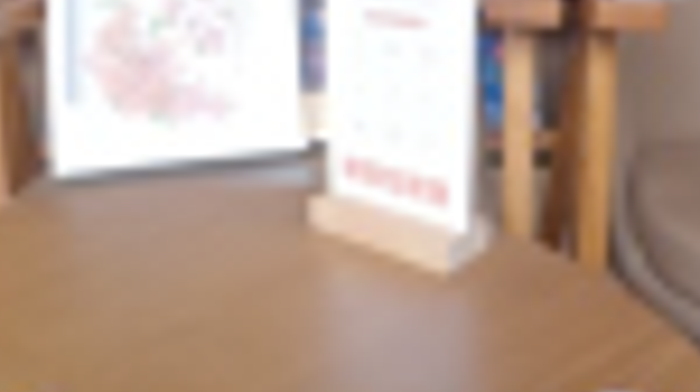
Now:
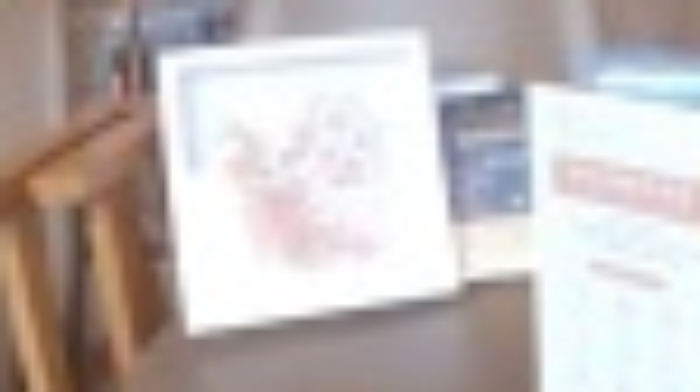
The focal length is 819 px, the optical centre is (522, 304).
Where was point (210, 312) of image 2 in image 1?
[76, 156]
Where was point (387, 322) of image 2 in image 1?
[234, 170]
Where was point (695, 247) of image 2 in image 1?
out of view
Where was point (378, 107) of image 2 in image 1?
out of view
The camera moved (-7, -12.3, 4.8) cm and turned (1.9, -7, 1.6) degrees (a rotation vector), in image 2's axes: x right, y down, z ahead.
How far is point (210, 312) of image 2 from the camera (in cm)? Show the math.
Same point in image 1: (76, 156)
Lens distortion: too large to triangulate
Depth by eye ≈ 77.0 cm
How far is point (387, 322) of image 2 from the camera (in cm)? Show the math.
Same point in image 1: (234, 170)
Lens distortion: too large to triangulate
Depth by eye ≈ 79.5 cm
